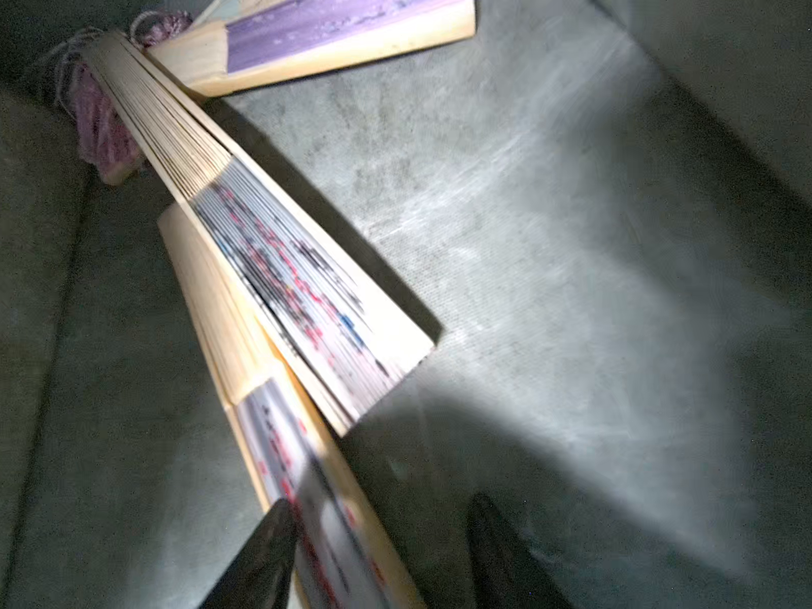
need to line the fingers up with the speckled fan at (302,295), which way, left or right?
Left
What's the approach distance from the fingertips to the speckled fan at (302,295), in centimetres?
About 3.3 centimetres
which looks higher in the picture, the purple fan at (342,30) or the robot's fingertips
The purple fan at (342,30)
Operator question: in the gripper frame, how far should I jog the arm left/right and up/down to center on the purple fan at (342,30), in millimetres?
Left: 12 millimetres, up: 118 millimetres
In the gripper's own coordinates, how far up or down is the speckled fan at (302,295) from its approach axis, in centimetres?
Up: 4.6 centimetres
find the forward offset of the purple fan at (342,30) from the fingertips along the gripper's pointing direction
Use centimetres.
About 9.3 centimetres
